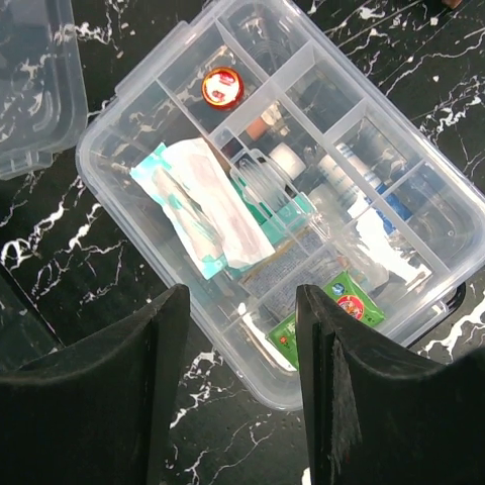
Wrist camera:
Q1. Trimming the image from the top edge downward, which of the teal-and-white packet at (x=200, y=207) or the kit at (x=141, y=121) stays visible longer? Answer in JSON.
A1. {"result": "the teal-and-white packet"}

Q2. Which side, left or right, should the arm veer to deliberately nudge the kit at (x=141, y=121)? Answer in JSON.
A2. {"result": "left"}

